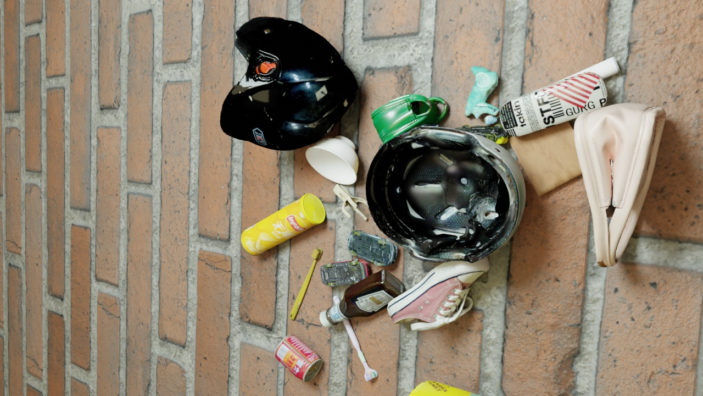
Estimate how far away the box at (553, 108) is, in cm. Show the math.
Endpoints: (501, 125), (604, 83)
True size ≈ 17.6 cm
Size in pixels = √((604 - 501)² + (125 - 83)²) = 111 px
Focal length ≈ 500 px
Depth = focal length × true size / size in pixels = 500 × 17.6 / 111 = 79.3 cm
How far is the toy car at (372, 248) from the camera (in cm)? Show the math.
Endpoints: (347, 240), (397, 256)
True size ≈ 10.6 cm
Size in pixels = √((397 - 347)² + (256 - 240)²) = 52 px
Depth = focal length × true size / size in pixels = 500 × 10.6 / 52 = 101.9 cm
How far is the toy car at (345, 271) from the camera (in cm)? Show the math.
Endpoints: (321, 276), (369, 269)
True size ≈ 10.4 cm
Size in pixels = √((369 - 321)² + (276 - 269)²) = 49 px
Depth = focal length × true size / size in pixels = 500 × 10.4 / 49 = 106.1 cm
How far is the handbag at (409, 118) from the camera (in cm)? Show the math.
Endpoints: (374, 126), (445, 101)
True size ≈ 13.7 cm
Size in pixels = √((445 - 374)² + (126 - 101)²) = 75 px
Depth = focal length × true size / size in pixels = 500 × 13.7 / 75 = 91.3 cm
